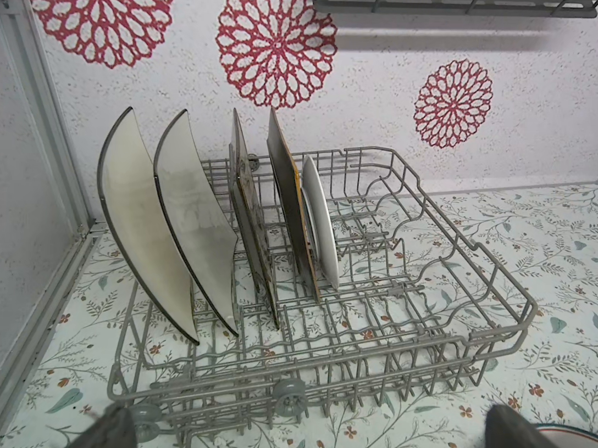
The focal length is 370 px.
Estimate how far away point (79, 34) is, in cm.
57.6
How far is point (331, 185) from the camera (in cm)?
76.9
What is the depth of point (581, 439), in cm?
35.0
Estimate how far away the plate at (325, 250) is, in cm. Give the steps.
Actual span ≈ 16.4 cm
Opposite edges: (307, 155), (333, 286)
Span in pixels = √((333 - 307)² + (286 - 155)²) = 134 px
Distance from the camera = focal length · actual span / span in pixels = 370 · 16.4 / 134 = 45.3 cm
